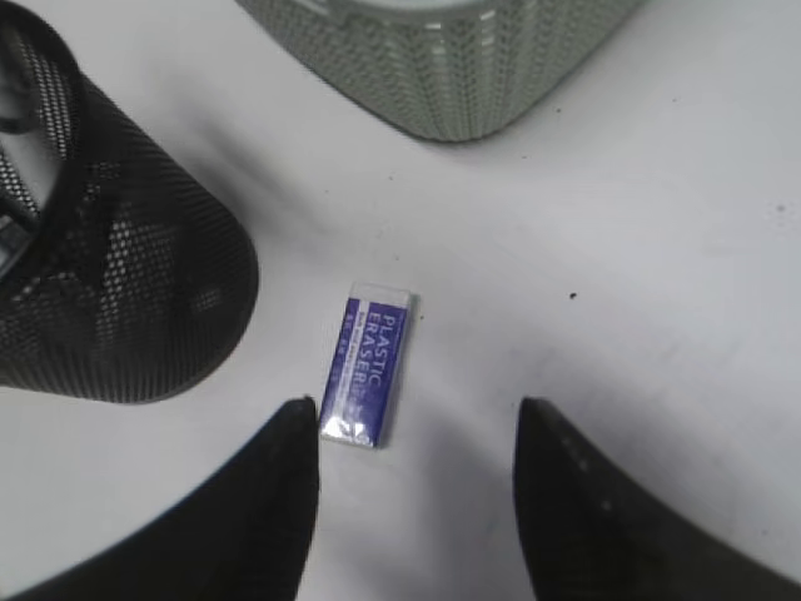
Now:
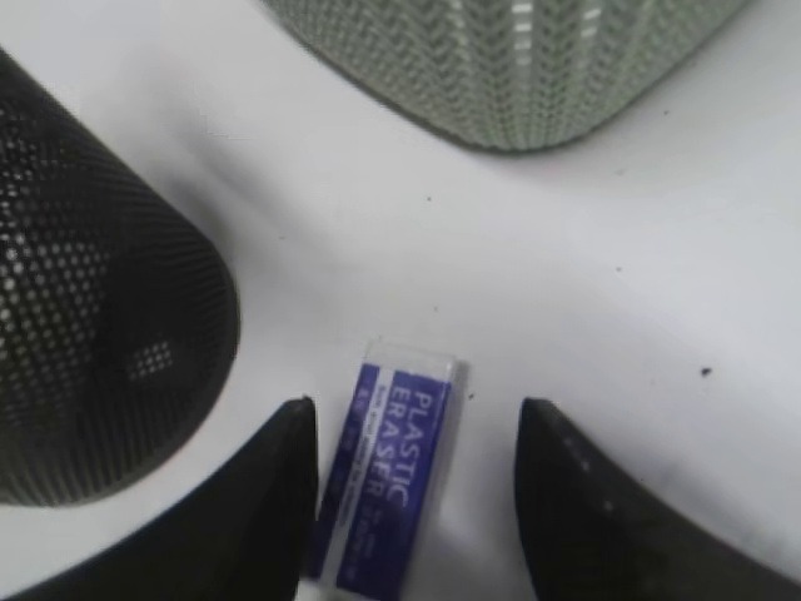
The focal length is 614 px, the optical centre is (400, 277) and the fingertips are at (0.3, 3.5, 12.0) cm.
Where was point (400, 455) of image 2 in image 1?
[375, 356]
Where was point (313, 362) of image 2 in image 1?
[313, 297]
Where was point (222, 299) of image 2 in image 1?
[245, 254]
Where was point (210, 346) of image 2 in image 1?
[242, 288]
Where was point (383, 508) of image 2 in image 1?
[366, 389]
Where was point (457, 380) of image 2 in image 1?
[412, 307]
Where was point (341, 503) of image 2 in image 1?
[338, 387]
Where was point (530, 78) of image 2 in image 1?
[450, 90]
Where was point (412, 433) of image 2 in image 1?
[382, 342]
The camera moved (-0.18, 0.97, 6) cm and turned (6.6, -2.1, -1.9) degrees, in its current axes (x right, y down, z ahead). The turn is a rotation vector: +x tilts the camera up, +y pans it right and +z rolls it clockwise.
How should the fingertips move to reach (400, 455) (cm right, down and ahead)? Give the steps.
Match in image 1: (375, 356)
Lens distortion: small
Corrected for the turn = (375, 356) rotated by (-6.6, 2.1, 1.9) degrees = (393, 429)
Shift in y = 429 - 455 = -26 px
Pixels from centre = 429 - 277 = 152 px
Depth = (focal length × move down - pixels from centre × move ahead) / shift = (614 × 0.97 - 152 × 6) / (-26) = (595.58 - 912) / (-26) = -316.42 / (-26) = 12.2 cm
Right of the camera = (x - centre x) × depth / focal length = (400 - 400) × 12.2 / 614 = 0.0 cm
Down from the camera = (y - centre y) × depth / focal length = (455 - 277) × 12.2 / 614 = 3.5 cm
From the fingertips = (right, down, depth) - fingertips = (0.0, 3.5, 12.2) - (0.3, 3.5, 12.0) = (-0.3, 0.0, 0.2) cm
Between the fingers? yes
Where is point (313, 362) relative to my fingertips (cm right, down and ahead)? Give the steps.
Match in image 1: (313, 297)
Lens distortion: small
Corrected for the turn = (313, 297) rotated by (-6.6, 2.1, 1.9) degrees = (333, 366)
Shift in x = 333 - 313 = 20 px
Pixels from centre = 333 - 400 = -67 px
Depth = (focal length × move right - pixels from centre × move ahead) / shift = (614 × (-0.18) - (-67) × 6) / 20 = (-110.52 - (-402)) / 20 = 291.48 / 20 = 14.6 cm
Right of the camera = (x - centre x) × depth / focal length = (313 - 400) × 14.6 / 614 = -2.1 cm
Down from the camera = (y - centre y) × depth / focal length = (362 - 277) × 14.6 / 614 = 2.0 cm
From the fingertips = (right, down, depth) - fingertips = (-2.1, 2.0, 14.6) - (0.3, 3.5, 12.0) = (-2.4, -1.5, 2.6) cm
Between the fingers? no
